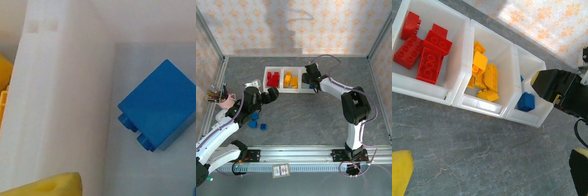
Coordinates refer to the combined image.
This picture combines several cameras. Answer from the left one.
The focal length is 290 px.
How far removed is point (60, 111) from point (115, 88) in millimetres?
74

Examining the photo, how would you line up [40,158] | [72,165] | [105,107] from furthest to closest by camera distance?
[105,107], [72,165], [40,158]

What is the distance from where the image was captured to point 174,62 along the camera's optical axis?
0.190 meters

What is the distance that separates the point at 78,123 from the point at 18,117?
0.031 meters

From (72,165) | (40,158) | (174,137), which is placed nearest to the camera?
(40,158)

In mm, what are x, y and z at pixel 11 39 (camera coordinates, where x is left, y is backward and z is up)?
(59, -214, 40)

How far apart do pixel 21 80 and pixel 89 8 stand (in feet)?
0.173

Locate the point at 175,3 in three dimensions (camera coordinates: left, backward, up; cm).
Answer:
(-3.9, -14.1, 4.8)

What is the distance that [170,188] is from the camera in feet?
0.572

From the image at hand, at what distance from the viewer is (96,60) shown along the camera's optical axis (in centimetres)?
17.0

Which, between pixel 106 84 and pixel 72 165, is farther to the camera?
pixel 106 84

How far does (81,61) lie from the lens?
0.151m

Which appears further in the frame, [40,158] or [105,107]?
[105,107]

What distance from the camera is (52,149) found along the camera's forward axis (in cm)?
12.6

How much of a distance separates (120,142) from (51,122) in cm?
7.6

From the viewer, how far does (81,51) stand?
0.151m

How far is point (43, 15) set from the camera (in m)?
0.137

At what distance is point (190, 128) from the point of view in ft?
0.583

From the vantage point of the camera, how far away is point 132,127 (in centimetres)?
16.5

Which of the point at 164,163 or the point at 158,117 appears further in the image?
the point at 164,163

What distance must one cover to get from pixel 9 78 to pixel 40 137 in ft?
0.358

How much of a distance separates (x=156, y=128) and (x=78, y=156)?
42 mm

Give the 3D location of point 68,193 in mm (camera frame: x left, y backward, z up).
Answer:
(8, -84, -26)
